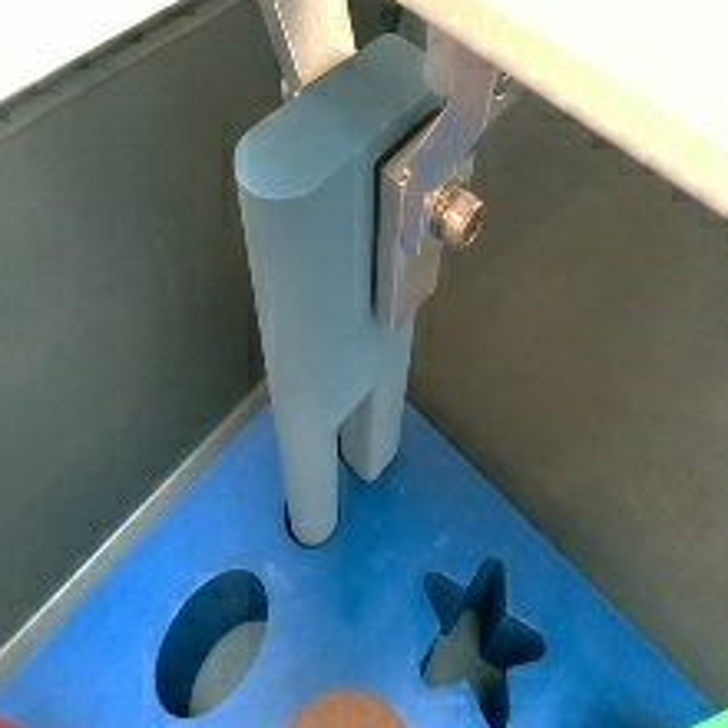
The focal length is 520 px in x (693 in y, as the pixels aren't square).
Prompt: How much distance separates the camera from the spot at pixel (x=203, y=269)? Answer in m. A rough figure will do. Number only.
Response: 0.25

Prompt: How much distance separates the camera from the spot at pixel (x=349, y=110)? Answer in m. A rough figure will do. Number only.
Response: 0.12

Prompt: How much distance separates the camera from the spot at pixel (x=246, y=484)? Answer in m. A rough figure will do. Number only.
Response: 0.21

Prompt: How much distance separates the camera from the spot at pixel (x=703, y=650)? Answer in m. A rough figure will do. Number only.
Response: 0.22

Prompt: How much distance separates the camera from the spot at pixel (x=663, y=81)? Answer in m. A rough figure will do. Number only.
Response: 0.06

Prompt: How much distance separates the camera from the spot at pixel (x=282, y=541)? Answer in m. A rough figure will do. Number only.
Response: 0.20

